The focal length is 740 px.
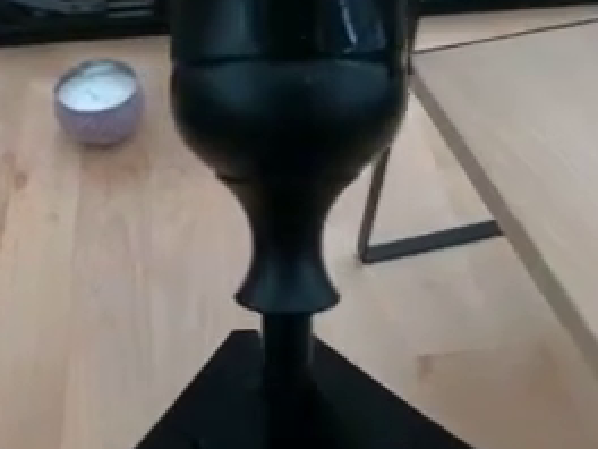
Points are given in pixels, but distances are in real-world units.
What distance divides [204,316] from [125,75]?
18.8cm

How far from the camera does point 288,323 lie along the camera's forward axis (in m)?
0.087

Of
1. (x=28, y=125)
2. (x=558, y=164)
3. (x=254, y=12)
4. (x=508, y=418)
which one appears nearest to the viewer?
(x=254, y=12)

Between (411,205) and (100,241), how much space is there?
196 millimetres

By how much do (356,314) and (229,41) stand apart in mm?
353

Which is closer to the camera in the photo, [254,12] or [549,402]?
[254,12]

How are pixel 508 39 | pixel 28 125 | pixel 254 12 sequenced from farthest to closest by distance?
pixel 28 125, pixel 508 39, pixel 254 12

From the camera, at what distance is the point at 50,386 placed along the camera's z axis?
37.8 cm

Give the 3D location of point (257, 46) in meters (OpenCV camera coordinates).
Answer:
(-0.005, -0.018, 0.077)

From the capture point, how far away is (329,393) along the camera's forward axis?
0.084 m

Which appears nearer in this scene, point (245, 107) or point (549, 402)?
point (245, 107)

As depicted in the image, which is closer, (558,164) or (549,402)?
(558,164)

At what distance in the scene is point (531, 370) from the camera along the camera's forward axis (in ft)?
1.325

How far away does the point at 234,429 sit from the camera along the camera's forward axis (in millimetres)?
73

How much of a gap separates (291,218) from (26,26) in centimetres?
55.0

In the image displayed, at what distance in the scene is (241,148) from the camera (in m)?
0.080

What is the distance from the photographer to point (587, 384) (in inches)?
15.80

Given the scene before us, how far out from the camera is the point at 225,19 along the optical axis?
7.6 cm

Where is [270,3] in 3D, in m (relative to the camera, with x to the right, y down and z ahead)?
(-0.003, -0.022, 0.075)

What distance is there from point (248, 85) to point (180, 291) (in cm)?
35.7

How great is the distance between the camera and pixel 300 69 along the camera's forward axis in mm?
77

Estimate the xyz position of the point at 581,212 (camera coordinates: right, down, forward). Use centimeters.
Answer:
(9.9, -0.4, 27.9)

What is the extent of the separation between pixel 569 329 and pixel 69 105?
1.137 ft
